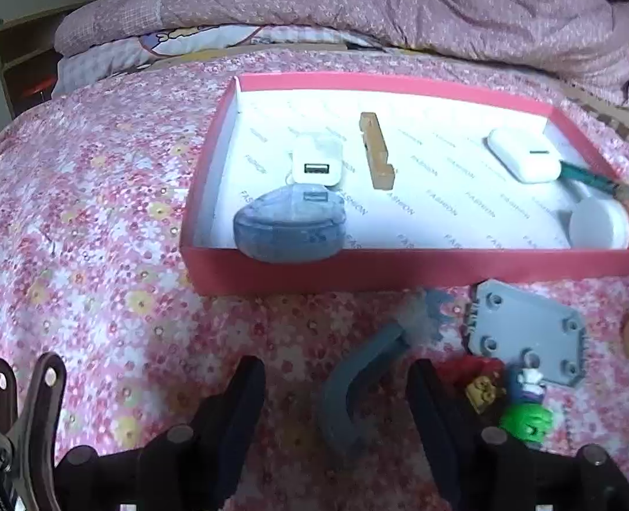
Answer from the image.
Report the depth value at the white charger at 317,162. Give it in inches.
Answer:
6.9 inches.
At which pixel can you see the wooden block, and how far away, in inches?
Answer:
378,157, 8.1 inches
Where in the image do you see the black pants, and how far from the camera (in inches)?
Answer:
Not in view.
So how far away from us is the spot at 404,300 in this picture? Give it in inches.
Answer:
6.1 inches.
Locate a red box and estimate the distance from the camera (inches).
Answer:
424,273, 5.8 inches
